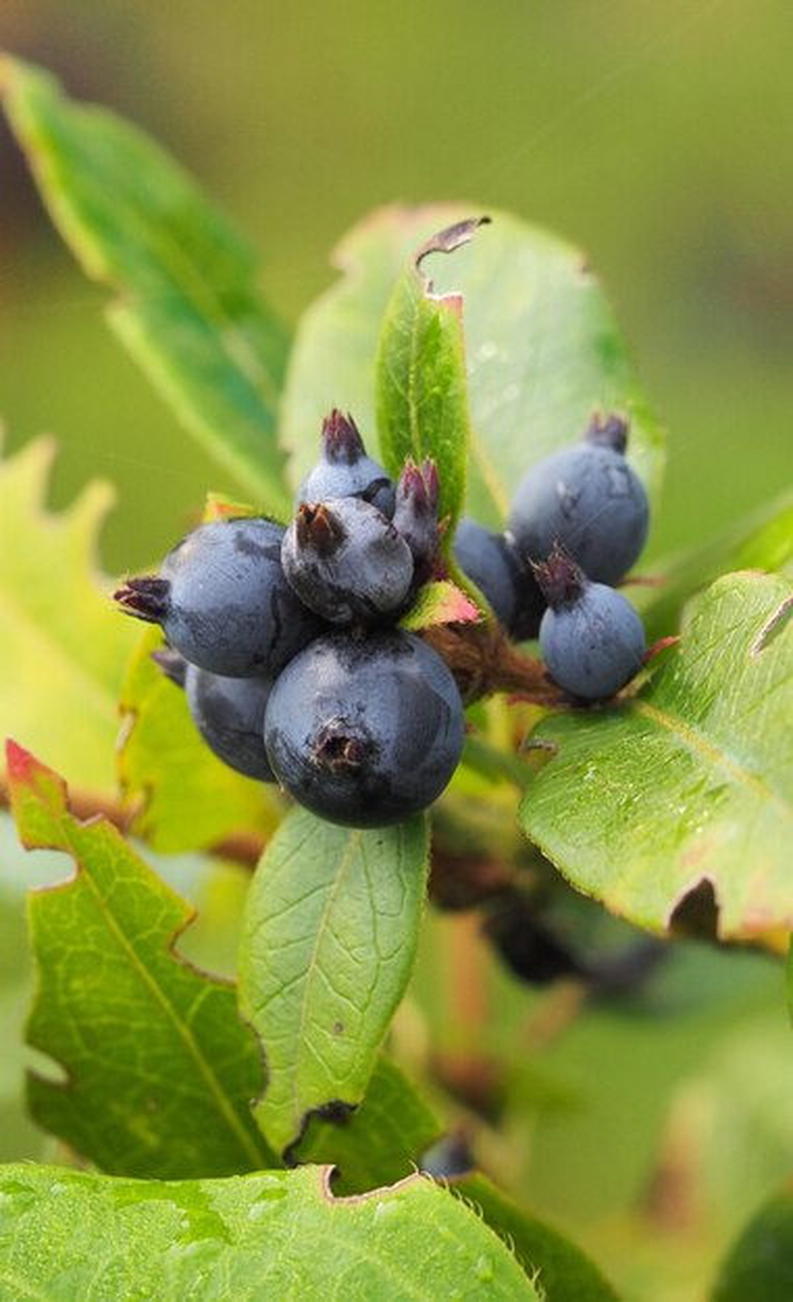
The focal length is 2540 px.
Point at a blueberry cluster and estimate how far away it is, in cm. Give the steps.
Location: (346, 600)
Edges: (184, 687), (646, 529)
Span in the image = √((646 − 184)² + (687 − 529)²) = 488 px
Actual span ≈ 2.4 cm
Depth = focal length × actual span / span in the image = 2540 × 2.4 / 488 = 12.5 cm
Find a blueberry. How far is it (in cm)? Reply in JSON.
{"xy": [225, 600], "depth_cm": 12.1}
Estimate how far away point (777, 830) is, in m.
0.113
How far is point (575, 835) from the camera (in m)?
0.121
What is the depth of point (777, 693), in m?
0.118
